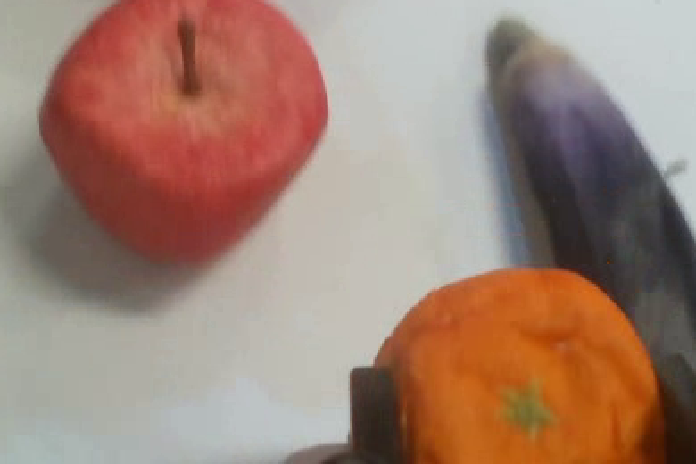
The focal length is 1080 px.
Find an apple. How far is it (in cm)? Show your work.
Location: (184, 111)
Edges: (93, 216), (272, 7)
Apparent size = √((272 - 93)² + (216 - 7)²) = 275 px
Physical size ≈ 7.1 cm
Depth = focal length × physical size / apparent size = 1080 × 7.1 / 275 = 27.9 cm
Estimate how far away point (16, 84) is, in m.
0.32
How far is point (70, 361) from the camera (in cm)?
29.5
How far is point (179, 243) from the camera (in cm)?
27.4
